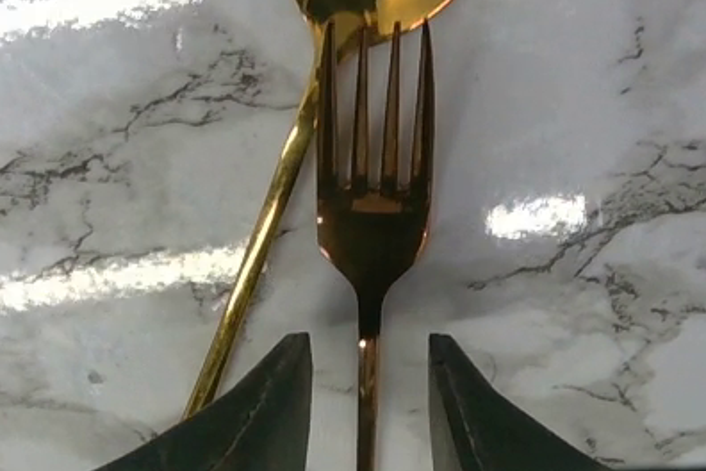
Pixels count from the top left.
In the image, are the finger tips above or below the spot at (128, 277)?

Below.

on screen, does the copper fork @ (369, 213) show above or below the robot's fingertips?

Above.

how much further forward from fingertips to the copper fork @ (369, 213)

1.9 cm.

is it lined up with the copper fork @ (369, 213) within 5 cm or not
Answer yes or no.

Yes.

